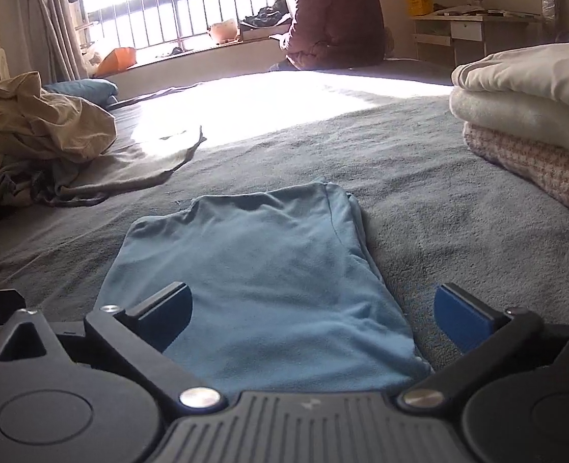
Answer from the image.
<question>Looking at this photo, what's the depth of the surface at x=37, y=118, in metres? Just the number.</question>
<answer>0.633</answer>
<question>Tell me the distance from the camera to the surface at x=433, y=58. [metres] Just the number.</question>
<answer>2.037</answer>
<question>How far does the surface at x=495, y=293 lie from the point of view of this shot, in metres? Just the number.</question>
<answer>0.238</answer>
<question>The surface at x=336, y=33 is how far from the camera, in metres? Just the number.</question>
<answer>1.343</answer>
